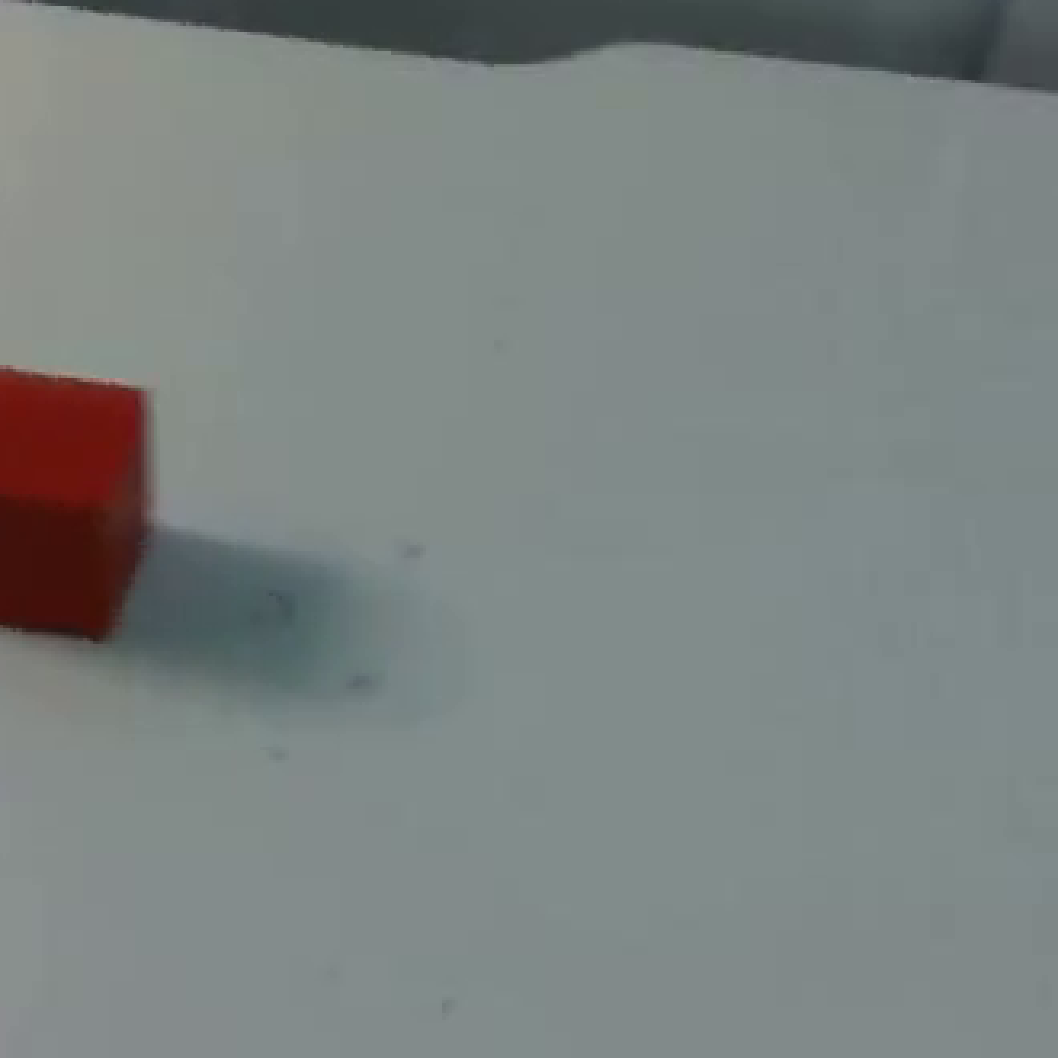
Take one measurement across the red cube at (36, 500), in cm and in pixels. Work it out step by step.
Actual size ≈ 7.0 cm
Edges: (19, 631), (53, 376)
Apparent size = sqrt((53 - 19)^2 + (631 - 376)^2) = 257 px
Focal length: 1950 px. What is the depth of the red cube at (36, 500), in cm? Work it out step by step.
Depth = focal length * actual size / apparent size = 1950 * 7.0 / 257 = 53.1 cm
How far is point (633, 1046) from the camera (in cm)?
45.5
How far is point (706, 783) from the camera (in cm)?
50.8
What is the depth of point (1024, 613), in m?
0.55
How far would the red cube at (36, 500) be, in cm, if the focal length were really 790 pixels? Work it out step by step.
Depth = focal length * actual size / apparent size = 790 * 7.0 / 257 = 21.5 cm
